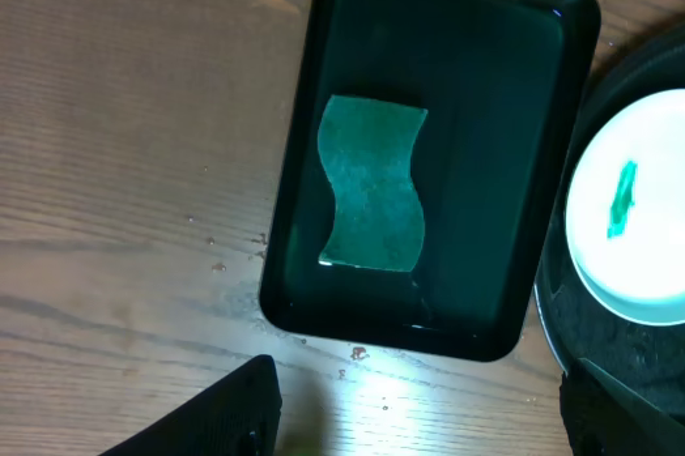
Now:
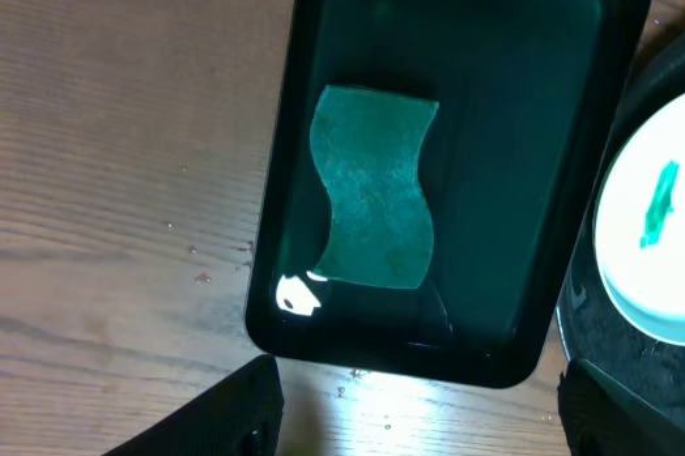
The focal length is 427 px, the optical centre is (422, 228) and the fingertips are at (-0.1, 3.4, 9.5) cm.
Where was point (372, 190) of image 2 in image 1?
[371, 184]
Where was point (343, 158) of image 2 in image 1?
[346, 156]
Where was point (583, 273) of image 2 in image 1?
[558, 262]
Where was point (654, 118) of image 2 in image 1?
[611, 122]
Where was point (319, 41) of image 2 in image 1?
[325, 59]
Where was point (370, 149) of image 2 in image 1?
[369, 149]
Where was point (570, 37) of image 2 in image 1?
[537, 57]
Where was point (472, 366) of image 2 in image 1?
[460, 346]
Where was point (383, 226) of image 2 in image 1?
[381, 215]
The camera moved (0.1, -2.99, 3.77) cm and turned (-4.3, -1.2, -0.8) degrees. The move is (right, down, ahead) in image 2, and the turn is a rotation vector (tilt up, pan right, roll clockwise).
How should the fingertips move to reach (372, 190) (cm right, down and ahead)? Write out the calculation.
Match in image 1: (371, 184)
Lens distortion: small
Corrected for the turn = (371, 184) rotated by (4.3, 1.2, 0.8) degrees = (380, 151)
Shift in y = 151 − 190 = -39 px
Pixels from centre = 151 − 228 = -77 px
Depth = (focal length × move down − pixels from centre × move ahead) / shift = (427 × (-2.99) − (-77) × 3.77) / (-39) = (-1276.73 − (-290.29)) / (-39) = -986.44 / (-39) = 25.3 cm
Right of the camera = (x − centre x) × depth / focal length = (372 − 422) × 25.3 / 427 = -3.0 cm
Down from the camera = (y − centre y) × depth / focal length = (190 − 228) × 25.3 / 427 = -2.3 cm
From the fingertips = (right, down, depth) − fingertips = (-3.0, -2.3, 25.3) − (-0.1, 3.4, 9.5) = (-2.9, -5.7, 15.8) cm
Between the fingers? no
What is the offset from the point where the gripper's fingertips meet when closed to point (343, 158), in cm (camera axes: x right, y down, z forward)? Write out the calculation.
Match in image 1: (346, 156)
Lens distortion: small
Corrected for the turn = (346, 156) rotated by (4.3, 1.2, 0.8) degrees = (355, 122)
Shift in y = 122 − 158 = -36 px
Pixels from centre = 122 − 228 = -106 px
Depth = (focal length × move down − pixels from centre × move ahead) / shift = (427 × (-2.99) − (-106) × 3.77) / (-36) = (-1276.73 − (-399.62)) / (-36) = -877.11 / (-36) = 24.4 cm
Right of the camera = (x − centre x) × depth / focal length = (343 − 422) × 24.4 / 427 = -4.5 cm
Down from the camera = (y − centre y) × depth / focal length = (158 − 228) × 24.4 / 427 = -4.0 cm
From the fingertips = (right, down, depth) − fingertips = (-4.5, -4.0, 24.4) − (-0.1, 3.4, 9.5) = (-4.4, -7.4, 14.9) cm
Between the fingers? no
